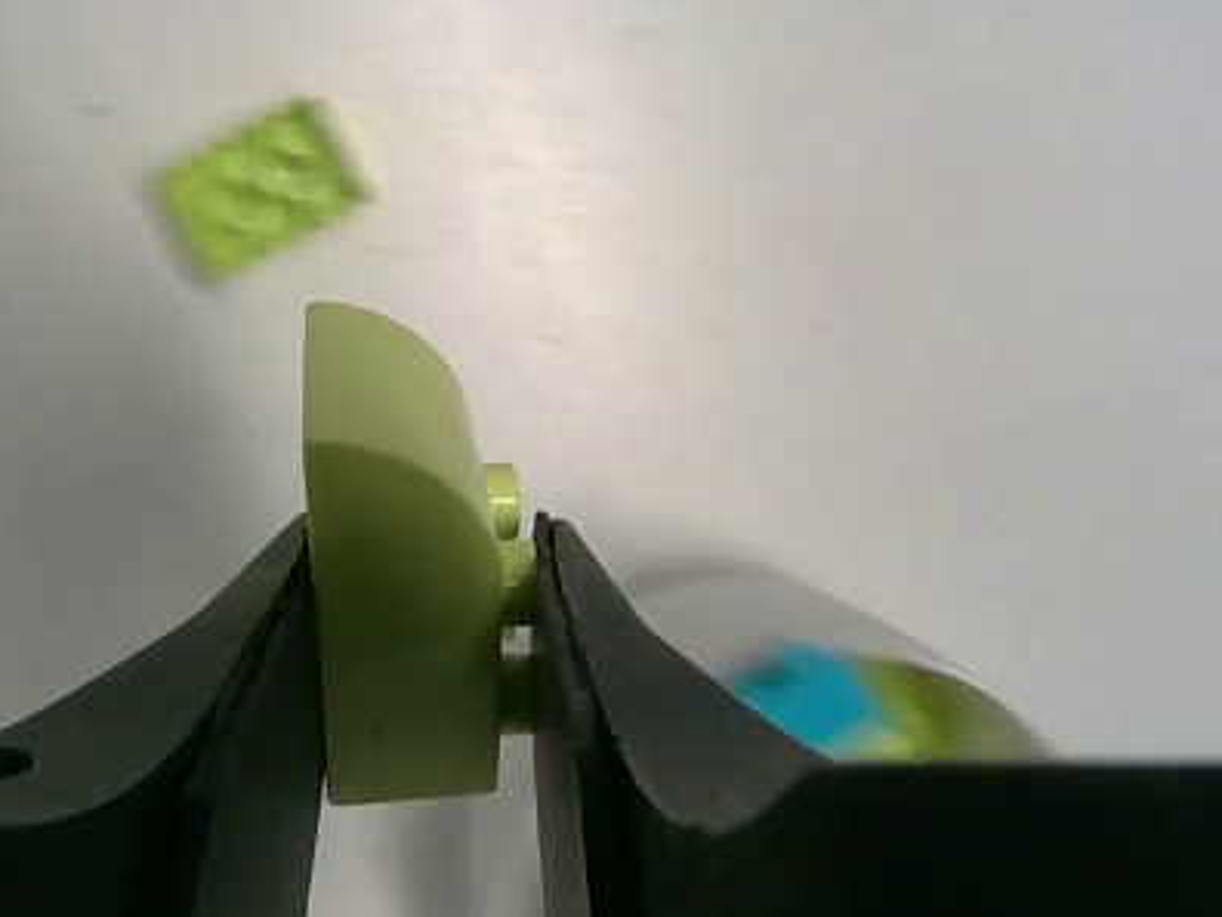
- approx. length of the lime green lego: 5 centimeters
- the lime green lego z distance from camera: 13 centimeters
